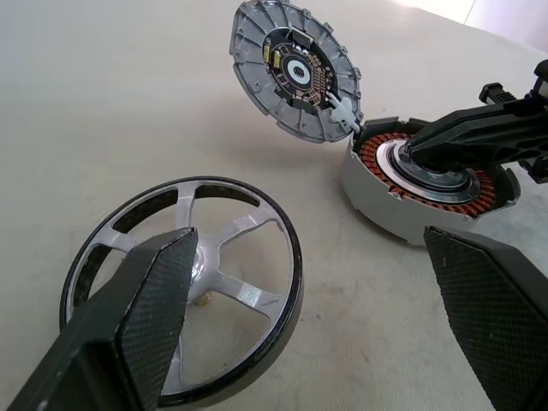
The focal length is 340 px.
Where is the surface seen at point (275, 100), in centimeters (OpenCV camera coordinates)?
(0.1, -5.7, 17.5)

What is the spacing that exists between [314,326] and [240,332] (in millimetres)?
30

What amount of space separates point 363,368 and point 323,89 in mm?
149

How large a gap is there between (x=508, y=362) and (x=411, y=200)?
101 millimetres

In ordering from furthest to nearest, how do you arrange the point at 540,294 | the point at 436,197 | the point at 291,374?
1. the point at 436,197
2. the point at 291,374
3. the point at 540,294

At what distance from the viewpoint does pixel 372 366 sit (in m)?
0.130

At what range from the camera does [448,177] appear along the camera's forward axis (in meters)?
0.183

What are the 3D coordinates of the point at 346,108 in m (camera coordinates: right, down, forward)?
(0.043, -0.060, 0.197)

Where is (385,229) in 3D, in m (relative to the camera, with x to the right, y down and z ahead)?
(0.061, 0.010, 0.184)

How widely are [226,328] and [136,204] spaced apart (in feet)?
0.198

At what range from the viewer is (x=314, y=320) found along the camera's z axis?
0.140 m

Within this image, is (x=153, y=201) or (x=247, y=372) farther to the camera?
(x=153, y=201)

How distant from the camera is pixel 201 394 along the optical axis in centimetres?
9.1

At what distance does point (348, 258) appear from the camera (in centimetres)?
16.6

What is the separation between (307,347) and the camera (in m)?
0.131

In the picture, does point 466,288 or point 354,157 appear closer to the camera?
point 466,288

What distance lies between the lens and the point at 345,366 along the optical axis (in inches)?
5.04

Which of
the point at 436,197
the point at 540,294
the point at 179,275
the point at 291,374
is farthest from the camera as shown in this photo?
the point at 436,197

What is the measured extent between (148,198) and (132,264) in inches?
2.72

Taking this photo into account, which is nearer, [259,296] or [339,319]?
[259,296]

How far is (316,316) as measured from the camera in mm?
142

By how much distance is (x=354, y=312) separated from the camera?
0.145 meters

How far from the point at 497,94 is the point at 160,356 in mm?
224
